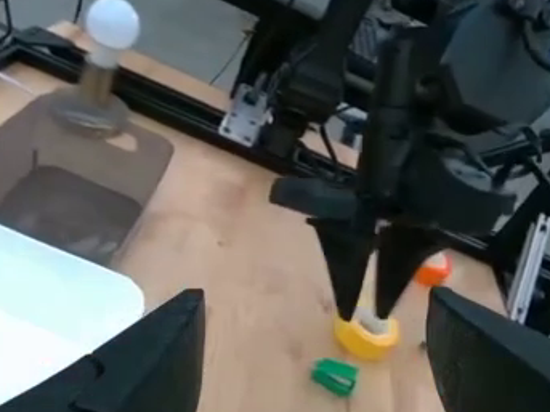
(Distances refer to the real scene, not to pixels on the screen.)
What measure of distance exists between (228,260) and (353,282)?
0.632 feet

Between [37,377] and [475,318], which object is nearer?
[475,318]

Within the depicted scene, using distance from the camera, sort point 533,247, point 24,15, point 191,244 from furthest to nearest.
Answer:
point 24,15 → point 533,247 → point 191,244

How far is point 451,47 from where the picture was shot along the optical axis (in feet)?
0.966

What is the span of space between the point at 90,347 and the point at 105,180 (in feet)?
0.672

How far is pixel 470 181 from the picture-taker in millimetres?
326

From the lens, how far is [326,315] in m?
0.531

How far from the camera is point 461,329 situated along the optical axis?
90mm

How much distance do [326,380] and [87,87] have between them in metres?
0.415

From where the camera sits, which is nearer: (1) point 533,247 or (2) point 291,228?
(2) point 291,228

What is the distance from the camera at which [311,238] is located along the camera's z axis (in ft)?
2.048

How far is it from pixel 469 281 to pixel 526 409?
0.667 m

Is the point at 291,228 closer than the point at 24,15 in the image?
Yes

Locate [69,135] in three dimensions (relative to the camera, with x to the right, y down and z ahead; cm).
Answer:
(-20.7, -7.1, 51.9)

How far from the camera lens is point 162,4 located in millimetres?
3214

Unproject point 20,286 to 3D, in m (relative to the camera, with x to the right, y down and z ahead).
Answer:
(-0.184, 0.058, 0.368)

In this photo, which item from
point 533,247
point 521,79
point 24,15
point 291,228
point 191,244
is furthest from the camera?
point 24,15

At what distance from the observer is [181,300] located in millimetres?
99

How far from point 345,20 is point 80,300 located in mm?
409

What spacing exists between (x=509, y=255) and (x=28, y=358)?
62.7 centimetres

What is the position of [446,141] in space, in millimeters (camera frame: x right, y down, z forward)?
(113, -42, 346)

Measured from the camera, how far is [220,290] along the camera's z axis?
0.497 meters

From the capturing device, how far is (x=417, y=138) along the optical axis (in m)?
0.349
